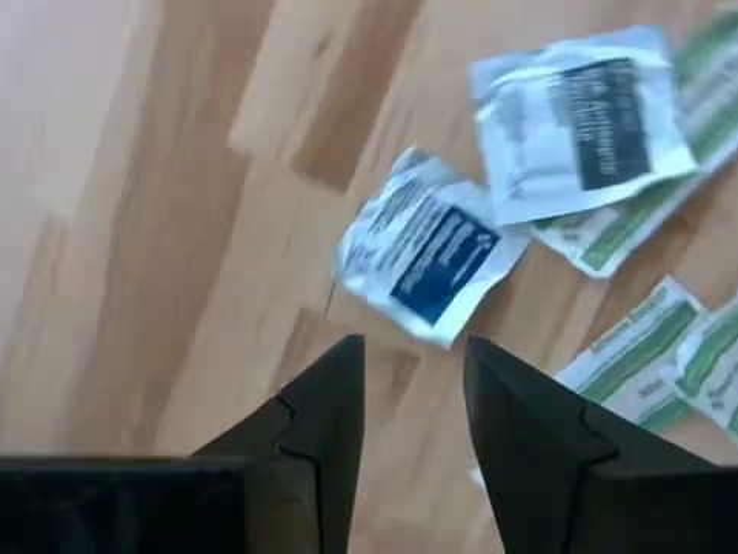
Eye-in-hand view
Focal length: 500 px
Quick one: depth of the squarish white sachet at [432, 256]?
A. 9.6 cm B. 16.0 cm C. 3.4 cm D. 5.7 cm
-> B
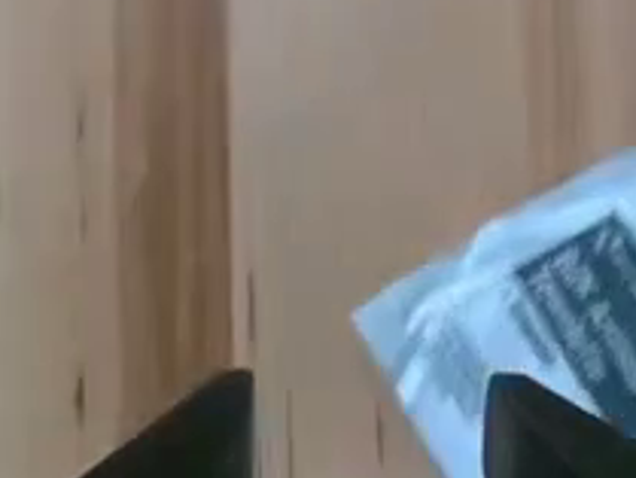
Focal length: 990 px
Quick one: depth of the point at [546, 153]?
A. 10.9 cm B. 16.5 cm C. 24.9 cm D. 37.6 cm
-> B
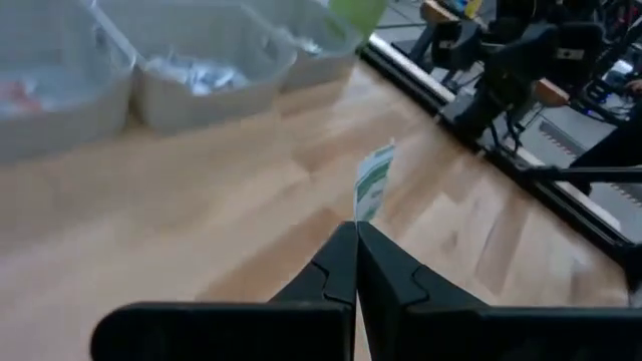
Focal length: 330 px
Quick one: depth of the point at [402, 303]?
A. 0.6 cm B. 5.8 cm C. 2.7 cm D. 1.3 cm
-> B
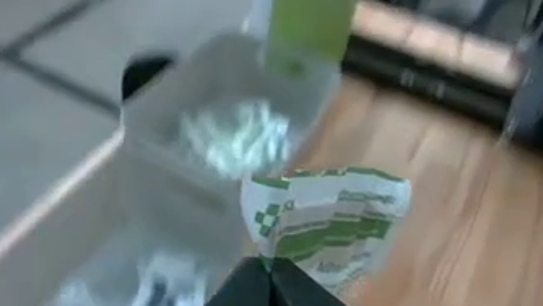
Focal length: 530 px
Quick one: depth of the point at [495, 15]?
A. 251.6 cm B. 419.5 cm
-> A
